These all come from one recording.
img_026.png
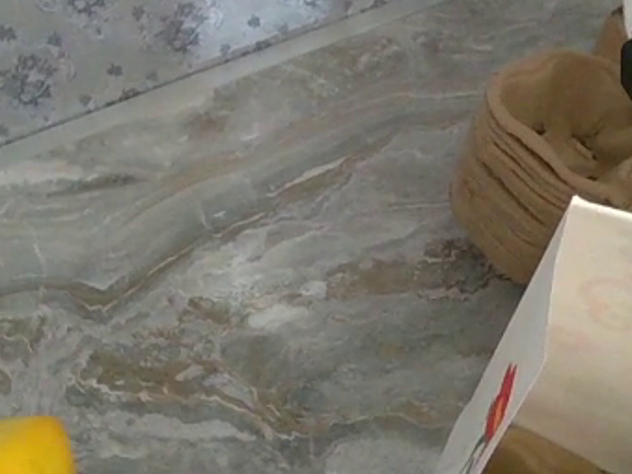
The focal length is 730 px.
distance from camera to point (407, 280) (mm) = 501
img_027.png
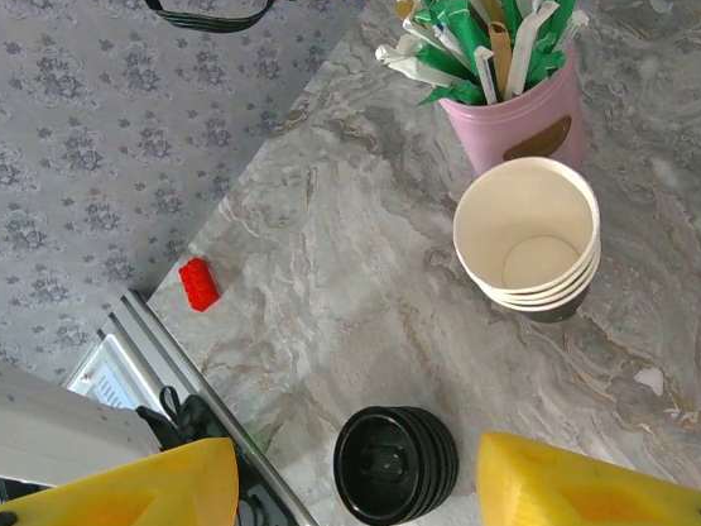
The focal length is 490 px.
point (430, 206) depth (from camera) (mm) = 522
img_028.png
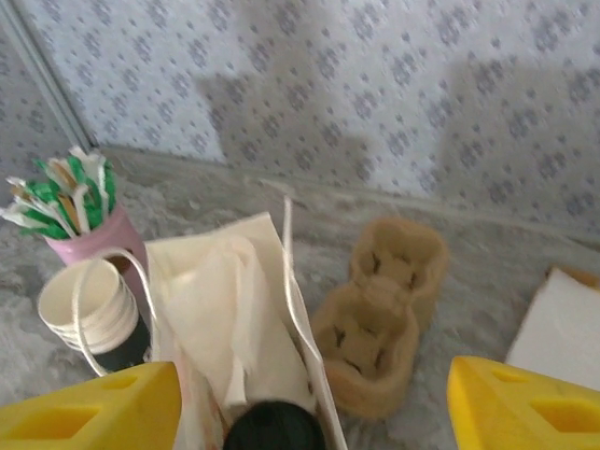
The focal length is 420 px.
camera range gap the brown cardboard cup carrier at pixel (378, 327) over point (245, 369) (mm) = 116
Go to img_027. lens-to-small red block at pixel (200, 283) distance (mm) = 615
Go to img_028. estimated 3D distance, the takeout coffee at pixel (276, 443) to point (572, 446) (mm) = 338
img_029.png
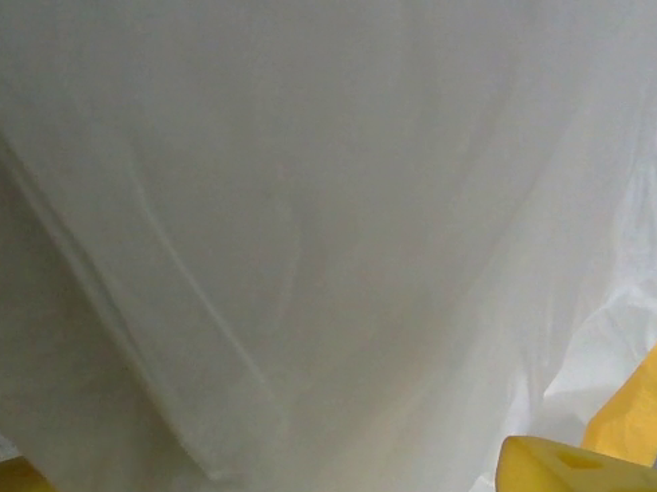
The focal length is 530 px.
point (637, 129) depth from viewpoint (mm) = 166
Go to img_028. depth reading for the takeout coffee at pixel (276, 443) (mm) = 352
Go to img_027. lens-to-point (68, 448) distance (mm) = 336
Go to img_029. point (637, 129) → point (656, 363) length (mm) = 113
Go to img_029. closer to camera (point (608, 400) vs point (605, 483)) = point (605, 483)
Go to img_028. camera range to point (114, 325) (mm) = 473
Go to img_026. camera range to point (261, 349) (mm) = 480
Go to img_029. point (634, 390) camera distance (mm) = 225
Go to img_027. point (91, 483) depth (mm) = 72
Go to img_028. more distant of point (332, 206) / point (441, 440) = point (332, 206)
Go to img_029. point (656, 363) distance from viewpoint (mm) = 226
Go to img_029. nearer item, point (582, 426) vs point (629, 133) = point (629, 133)
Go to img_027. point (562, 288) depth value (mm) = 302
